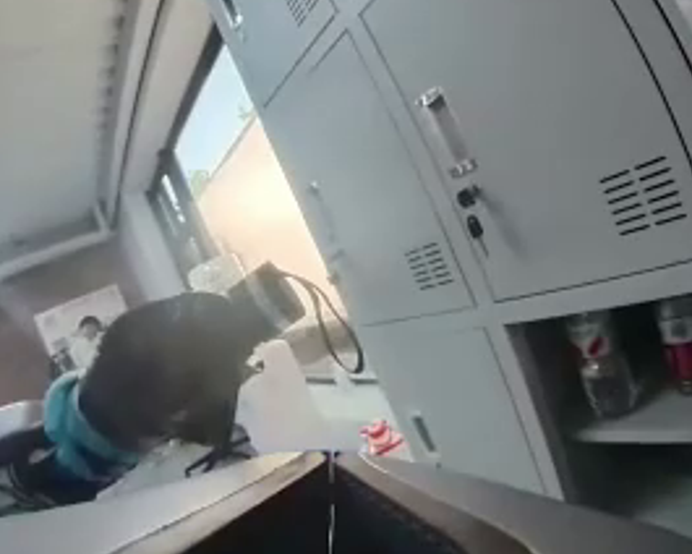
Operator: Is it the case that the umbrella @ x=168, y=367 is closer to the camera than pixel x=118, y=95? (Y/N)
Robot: Y.
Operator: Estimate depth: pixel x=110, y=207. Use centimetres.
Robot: 405.6 cm.
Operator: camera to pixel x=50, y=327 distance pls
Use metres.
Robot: 3.859 m.
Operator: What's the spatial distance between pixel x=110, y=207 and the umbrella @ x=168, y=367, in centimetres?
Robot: 471.3 cm.
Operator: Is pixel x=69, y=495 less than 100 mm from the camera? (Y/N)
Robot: N.
